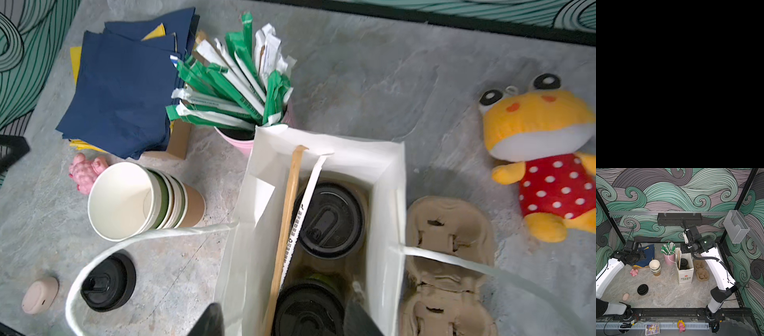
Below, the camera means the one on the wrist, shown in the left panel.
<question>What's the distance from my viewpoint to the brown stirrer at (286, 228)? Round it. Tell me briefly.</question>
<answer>About 0.25 metres.</answer>
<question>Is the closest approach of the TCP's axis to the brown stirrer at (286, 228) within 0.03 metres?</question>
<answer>No.</answer>
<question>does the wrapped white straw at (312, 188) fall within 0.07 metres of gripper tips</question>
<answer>No.</answer>
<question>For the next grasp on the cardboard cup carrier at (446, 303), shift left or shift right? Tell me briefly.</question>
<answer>For the cardboard cup carrier at (446, 303), it's right.</answer>
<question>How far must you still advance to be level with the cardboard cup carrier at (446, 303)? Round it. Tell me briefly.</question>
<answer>0.17 metres or so.</answer>
